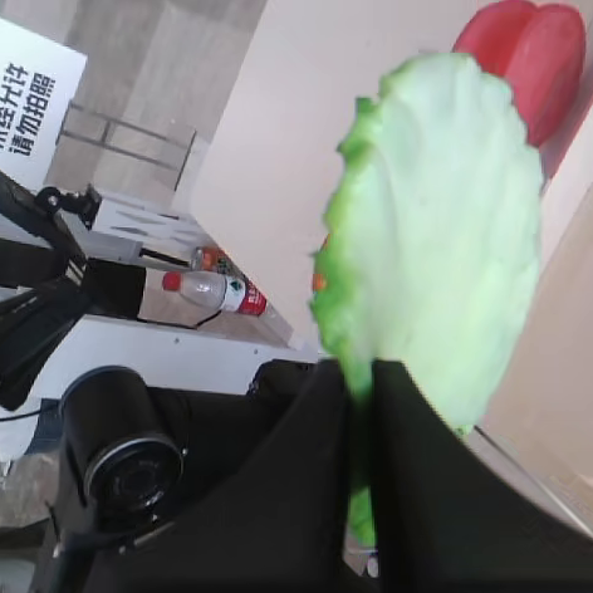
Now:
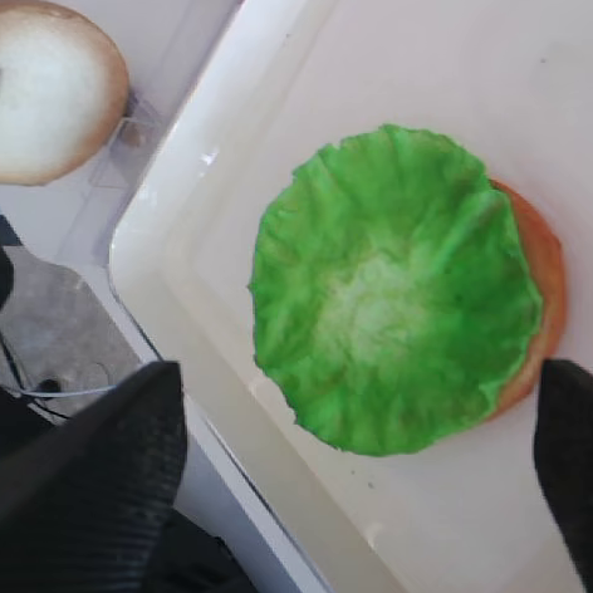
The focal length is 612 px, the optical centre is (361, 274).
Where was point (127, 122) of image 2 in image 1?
hidden
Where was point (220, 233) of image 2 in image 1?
[546, 353]
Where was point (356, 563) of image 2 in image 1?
out of view
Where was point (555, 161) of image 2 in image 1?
out of view
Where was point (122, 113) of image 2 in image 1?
hidden
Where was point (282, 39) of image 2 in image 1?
[586, 195]
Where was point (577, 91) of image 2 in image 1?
out of view
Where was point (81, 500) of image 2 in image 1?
on the gripper
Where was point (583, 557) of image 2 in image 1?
on the gripper
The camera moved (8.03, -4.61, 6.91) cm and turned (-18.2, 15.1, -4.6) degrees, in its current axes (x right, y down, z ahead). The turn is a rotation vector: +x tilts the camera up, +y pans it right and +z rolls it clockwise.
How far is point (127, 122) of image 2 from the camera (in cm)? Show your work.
Same point in image 1: hidden, so can't triangulate
Depth ~ 32.3 cm
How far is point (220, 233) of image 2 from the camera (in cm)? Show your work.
Same point in image 1: (546, 353)
Lens distortion: small
Without the rotation = (546, 353) rotated by (18.2, -15.1, 4.6) degrees = (380, 164)
Disparity in x = 380 - 220 = 160 px
Pixels from centre = 380 - 361 = 19 px
Depth = (focal length * move right - pixels from centre * move ahead) / disparity = (612 * 8.03 - 19 * 6.91) / 160 = (4914.36 - 131.29) / 160 = 4783.07 / 160 = 29.9 cm
